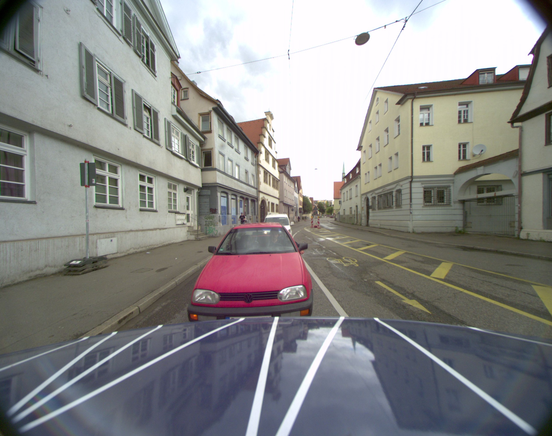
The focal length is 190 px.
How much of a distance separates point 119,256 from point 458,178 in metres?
21.4

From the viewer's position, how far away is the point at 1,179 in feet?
14.3

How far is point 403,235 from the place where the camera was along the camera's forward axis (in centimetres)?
1499

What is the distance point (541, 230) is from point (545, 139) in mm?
4473

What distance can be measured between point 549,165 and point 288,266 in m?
14.8

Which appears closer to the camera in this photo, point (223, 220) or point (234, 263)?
point (234, 263)

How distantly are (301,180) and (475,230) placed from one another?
161 ft

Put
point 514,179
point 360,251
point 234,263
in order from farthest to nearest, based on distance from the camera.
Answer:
point 514,179 → point 360,251 → point 234,263

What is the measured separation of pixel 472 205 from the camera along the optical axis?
49.3 ft

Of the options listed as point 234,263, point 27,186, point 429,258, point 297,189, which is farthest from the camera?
point 297,189

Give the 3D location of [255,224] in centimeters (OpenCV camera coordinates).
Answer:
(-263, 47, 2343)

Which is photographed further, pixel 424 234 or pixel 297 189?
pixel 297 189

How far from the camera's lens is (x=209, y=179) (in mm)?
14180

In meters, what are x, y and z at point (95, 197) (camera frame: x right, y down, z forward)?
(-5.86, -0.74, 6.26)

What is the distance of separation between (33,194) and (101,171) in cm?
230

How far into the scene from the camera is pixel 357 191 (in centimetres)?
3008

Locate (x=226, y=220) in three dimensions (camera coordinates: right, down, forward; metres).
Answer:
(-4.14, -0.01, 16.03)

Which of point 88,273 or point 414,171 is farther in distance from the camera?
point 414,171

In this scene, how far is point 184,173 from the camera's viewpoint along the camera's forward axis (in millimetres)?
11446

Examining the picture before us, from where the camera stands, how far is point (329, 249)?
31.4 feet

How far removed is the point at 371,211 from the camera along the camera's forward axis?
23746 millimetres

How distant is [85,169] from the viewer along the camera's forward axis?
518cm

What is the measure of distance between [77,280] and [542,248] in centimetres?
1702
